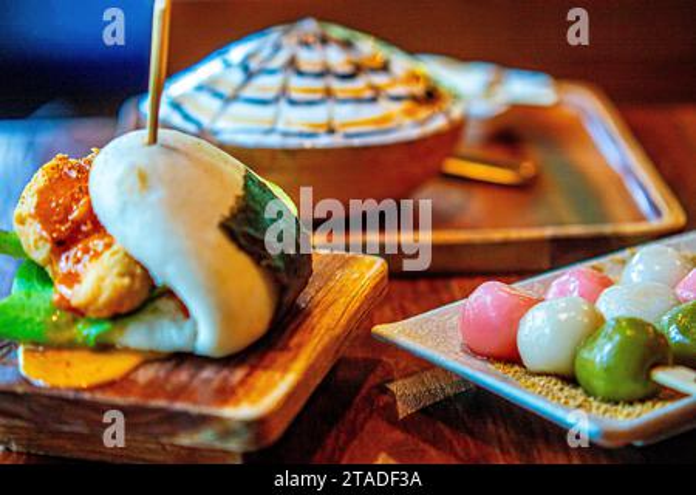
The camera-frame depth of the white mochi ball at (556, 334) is 493 mm.
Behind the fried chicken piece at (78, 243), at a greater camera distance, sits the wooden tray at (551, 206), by 245 mm.
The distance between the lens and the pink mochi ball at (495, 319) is 511 mm.
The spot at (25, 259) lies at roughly 509 mm from the camera.
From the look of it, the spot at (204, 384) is 462 mm from the camera.
